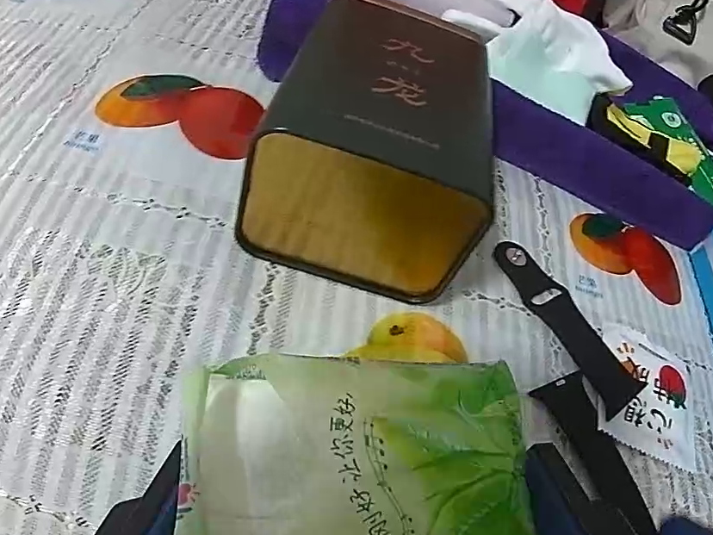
The dark box located at column 371, row 152 is the target; the vertical direction the green packet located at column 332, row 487 needs to travel in the image is up.
the dark box located at column 371, row 152 is the destination; in depth from the camera, the green packet goes farther
